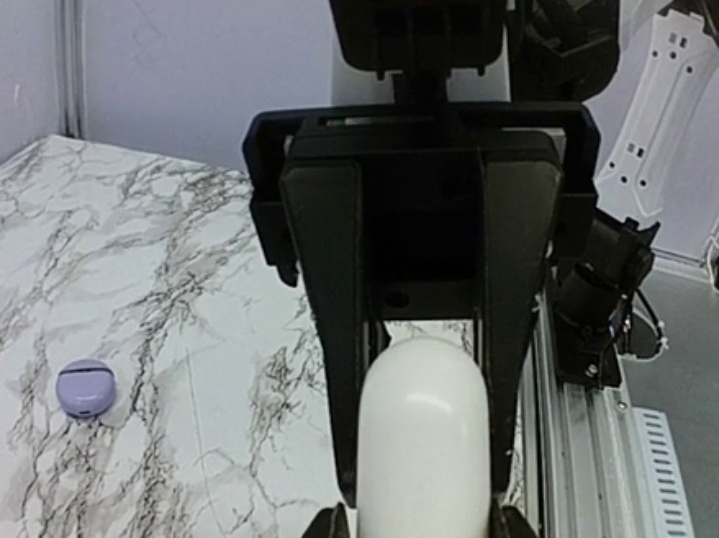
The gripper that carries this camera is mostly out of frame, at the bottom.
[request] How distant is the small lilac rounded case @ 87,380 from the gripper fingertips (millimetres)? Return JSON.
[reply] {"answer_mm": 373}
